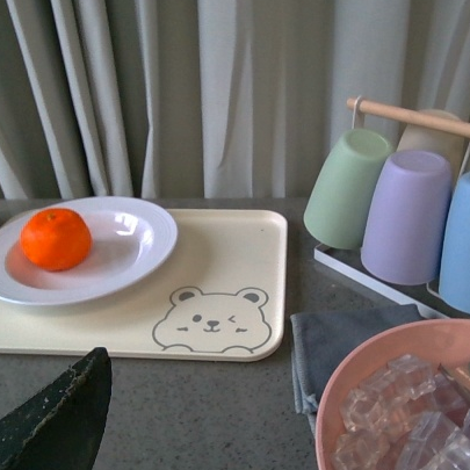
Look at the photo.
**How far in front of the tool tip does the tray @ x=211, y=305 sit along the approach axis, ignoring sideways offset?**
316 millimetres

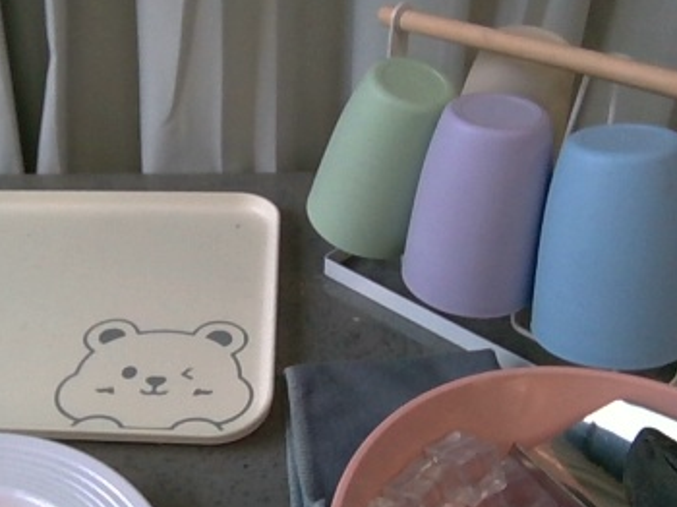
**How far in front of the tool tip does the tray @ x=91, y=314 sit along the approach axis, ignoring sideways offset?**
359 millimetres

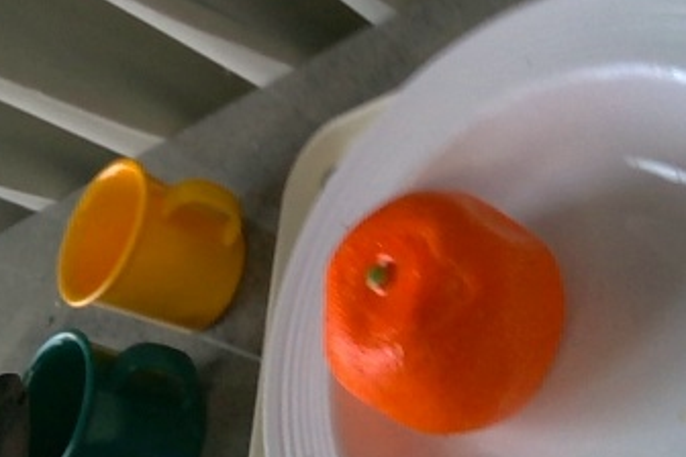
**How far in front of the tool tip does the round bright orange mandarin @ x=446, y=300 sit along the approach axis, ignoring sideways offset?**
107 millimetres

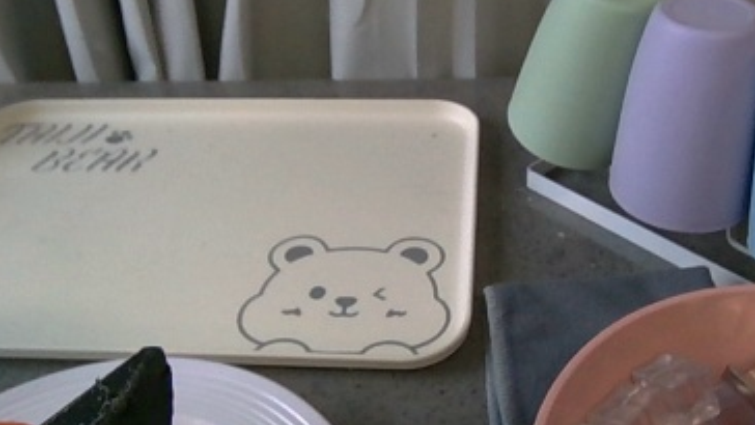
**How far in front of the tool tip does the tray @ x=287, y=231 sit along the approach axis, ignoring sideways offset?**
357 millimetres

